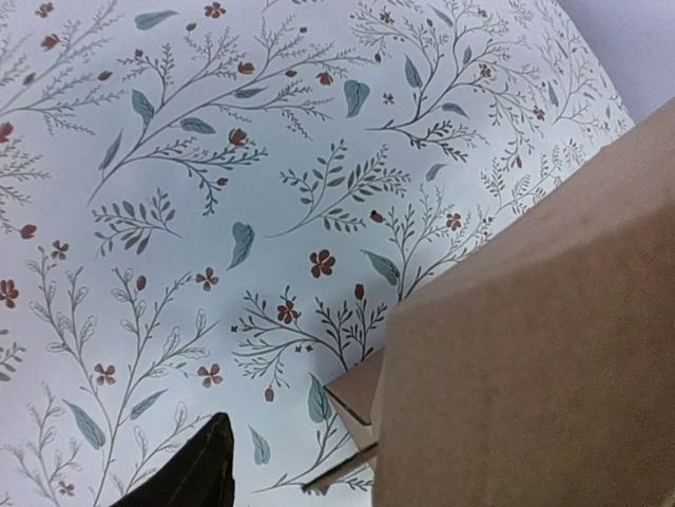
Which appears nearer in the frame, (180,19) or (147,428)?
(147,428)

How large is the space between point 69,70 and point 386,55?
23.7cm

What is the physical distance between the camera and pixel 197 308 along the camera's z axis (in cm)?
19.0

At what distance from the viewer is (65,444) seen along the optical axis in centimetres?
15.0

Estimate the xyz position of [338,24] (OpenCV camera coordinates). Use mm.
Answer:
(3, -175, 246)

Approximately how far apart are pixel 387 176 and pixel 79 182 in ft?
0.651

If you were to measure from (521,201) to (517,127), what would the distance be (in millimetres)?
74

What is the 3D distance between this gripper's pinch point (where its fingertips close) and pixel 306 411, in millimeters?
118

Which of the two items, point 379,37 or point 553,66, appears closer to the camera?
point 379,37

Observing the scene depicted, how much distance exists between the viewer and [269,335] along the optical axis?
0.658ft

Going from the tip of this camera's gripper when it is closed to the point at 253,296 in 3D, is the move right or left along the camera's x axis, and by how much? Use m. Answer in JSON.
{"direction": "left", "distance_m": 0.046}

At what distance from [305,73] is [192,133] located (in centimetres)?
8.9

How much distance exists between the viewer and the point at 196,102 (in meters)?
0.204

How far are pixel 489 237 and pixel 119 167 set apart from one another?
0.863 ft

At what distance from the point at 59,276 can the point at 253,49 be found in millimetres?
194

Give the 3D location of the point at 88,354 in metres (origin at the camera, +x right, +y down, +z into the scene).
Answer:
(-0.139, 0.060, 0.165)

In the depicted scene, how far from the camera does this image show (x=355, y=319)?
0.218 meters

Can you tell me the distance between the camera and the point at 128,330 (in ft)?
0.574

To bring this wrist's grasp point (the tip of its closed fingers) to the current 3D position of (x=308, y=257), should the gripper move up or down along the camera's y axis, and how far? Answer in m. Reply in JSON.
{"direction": "up", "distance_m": 0.047}

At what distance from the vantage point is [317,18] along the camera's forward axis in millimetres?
241

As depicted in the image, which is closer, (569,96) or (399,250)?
(399,250)

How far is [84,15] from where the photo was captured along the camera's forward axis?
18.3cm

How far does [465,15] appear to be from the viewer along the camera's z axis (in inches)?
11.79

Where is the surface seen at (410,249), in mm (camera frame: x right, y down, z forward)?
(51, 1, 237)

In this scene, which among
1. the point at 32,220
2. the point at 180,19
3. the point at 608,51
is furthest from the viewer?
the point at 608,51

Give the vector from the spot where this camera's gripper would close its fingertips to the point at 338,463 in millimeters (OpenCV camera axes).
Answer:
(2, 84, 109)

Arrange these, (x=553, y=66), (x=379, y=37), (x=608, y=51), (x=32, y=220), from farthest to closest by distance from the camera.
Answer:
(x=608, y=51) > (x=553, y=66) > (x=379, y=37) > (x=32, y=220)
